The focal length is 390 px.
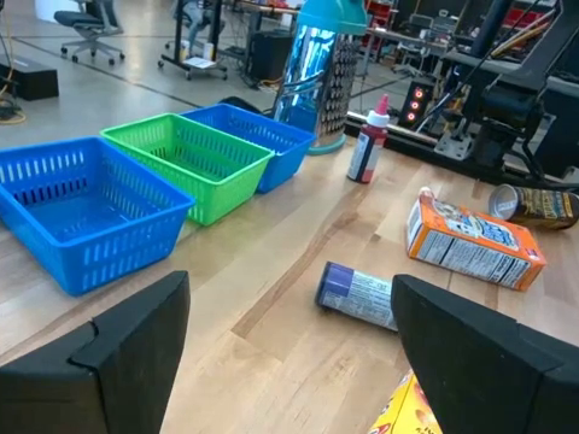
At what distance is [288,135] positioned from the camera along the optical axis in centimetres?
55.5

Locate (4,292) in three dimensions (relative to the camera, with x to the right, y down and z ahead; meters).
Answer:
(-0.235, 0.062, 0.300)

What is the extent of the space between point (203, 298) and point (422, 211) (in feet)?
0.912

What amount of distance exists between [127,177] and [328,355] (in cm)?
27.1

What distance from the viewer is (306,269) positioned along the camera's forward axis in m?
0.414

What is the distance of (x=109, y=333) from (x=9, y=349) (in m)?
0.267

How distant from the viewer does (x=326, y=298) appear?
35.1cm

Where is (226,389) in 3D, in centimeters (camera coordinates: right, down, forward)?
(-4.7, 12.8, 28.4)

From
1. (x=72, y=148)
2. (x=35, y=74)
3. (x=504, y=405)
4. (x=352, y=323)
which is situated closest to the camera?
(x=504, y=405)

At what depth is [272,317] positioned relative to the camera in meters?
0.349

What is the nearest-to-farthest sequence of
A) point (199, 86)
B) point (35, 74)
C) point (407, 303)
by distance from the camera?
1. point (407, 303)
2. point (35, 74)
3. point (199, 86)

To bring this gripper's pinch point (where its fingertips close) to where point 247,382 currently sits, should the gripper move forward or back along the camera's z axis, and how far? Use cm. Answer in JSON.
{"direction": "forward", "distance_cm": 18.2}

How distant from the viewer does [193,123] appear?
1.709ft

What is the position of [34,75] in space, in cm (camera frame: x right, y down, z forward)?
(-170.4, -94.9, 246.2)

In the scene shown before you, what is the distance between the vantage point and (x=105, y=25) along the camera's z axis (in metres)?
3.384

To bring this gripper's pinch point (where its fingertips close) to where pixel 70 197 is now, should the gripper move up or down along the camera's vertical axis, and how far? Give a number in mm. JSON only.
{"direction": "up", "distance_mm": 43}

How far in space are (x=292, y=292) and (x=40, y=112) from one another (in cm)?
262.0

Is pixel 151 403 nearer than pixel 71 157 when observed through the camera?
Yes

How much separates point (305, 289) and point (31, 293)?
9.56 inches

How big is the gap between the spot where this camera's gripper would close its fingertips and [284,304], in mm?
264

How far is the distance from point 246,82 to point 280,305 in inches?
127.63

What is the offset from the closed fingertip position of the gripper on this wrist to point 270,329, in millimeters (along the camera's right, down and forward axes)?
(-18, 78, 229)

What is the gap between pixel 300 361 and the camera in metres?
0.317

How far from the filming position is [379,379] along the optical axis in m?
0.318

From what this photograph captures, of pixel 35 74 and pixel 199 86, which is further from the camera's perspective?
pixel 199 86

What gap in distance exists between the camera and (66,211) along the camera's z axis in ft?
1.332

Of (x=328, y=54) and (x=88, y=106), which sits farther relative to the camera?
(x=88, y=106)
